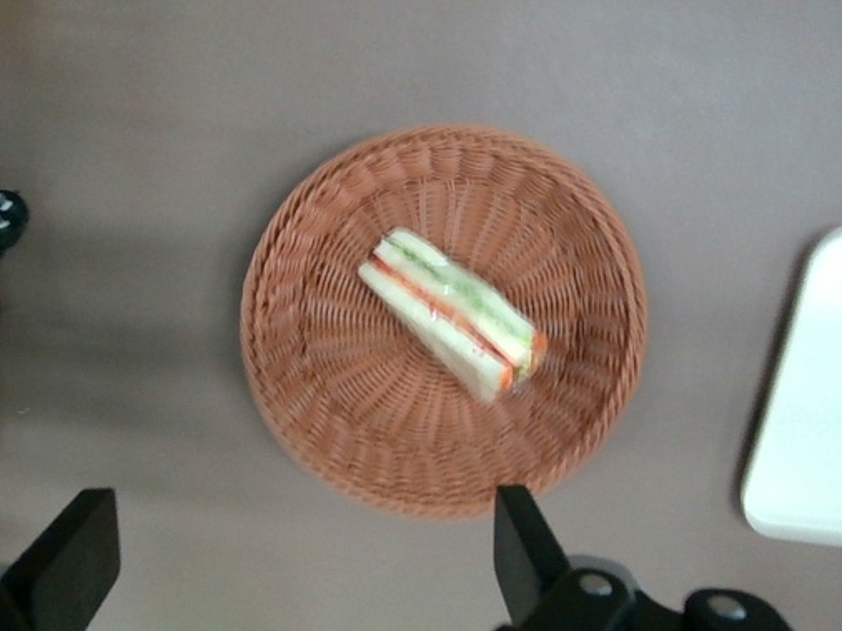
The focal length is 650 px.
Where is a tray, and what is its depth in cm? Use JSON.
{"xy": [839, 392], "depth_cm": 53.5}
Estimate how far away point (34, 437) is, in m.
0.54
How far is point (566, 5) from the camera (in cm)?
47.3
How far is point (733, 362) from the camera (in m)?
0.53
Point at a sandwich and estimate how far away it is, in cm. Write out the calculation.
Pixel: (451, 315)
Opposite edges: (421, 339), (483, 279)
Size in the image = sqrt((483 - 421)^2 + (339 - 279)^2) = 86 px
Physical size: about 6.0 cm
Depth = focal length * physical size / size in the image = 650 * 6.0 / 86 = 45.3 cm
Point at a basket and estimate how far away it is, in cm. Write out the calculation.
Pixel: (315, 375)
Opposite edges: (240, 321), (646, 321)
Size in the image = 646 - 240 = 406 px
Physical size: about 29.4 cm
Depth = focal length * physical size / size in the image = 650 * 29.4 / 406 = 47.1 cm
